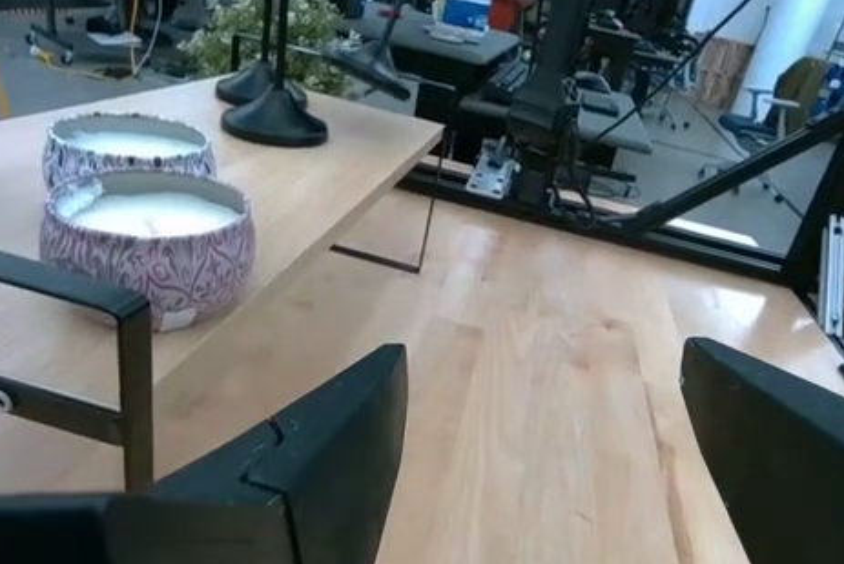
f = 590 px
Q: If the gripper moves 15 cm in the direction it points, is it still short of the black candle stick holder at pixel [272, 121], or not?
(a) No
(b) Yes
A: (b) Yes
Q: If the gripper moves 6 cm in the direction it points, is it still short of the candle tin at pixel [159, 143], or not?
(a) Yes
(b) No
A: (a) Yes
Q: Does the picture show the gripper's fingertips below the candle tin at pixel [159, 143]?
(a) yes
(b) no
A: (a) yes
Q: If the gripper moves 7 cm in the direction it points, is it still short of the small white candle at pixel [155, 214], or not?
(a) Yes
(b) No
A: (a) Yes
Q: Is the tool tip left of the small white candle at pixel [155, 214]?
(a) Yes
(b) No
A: (b) No
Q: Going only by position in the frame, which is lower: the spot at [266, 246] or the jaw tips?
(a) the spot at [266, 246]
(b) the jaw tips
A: (b) the jaw tips
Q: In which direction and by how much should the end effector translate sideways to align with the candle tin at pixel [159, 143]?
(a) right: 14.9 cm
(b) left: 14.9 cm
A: (b) left: 14.9 cm
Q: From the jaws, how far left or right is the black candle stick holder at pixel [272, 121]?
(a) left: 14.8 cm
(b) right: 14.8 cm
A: (a) left: 14.8 cm
